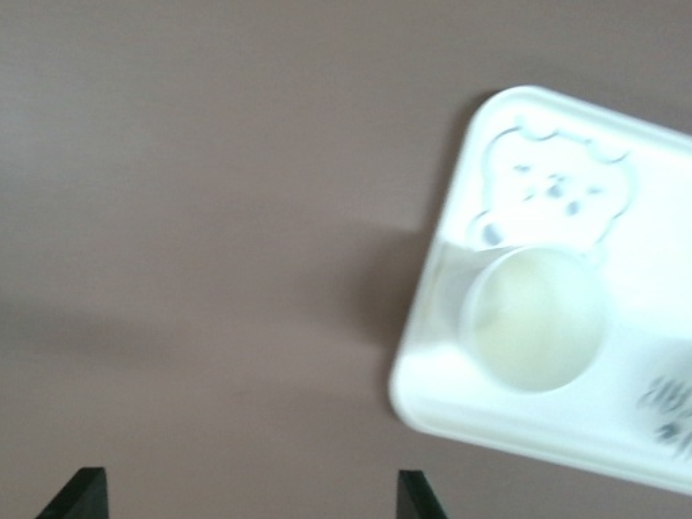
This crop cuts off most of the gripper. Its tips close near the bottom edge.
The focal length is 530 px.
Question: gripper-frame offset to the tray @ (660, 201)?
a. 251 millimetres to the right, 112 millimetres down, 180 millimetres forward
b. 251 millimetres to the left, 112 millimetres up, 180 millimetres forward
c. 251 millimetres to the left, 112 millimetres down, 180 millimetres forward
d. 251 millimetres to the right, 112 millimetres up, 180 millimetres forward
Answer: d. 251 millimetres to the right, 112 millimetres up, 180 millimetres forward

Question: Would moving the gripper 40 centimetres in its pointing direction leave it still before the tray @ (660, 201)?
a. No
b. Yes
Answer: a. No

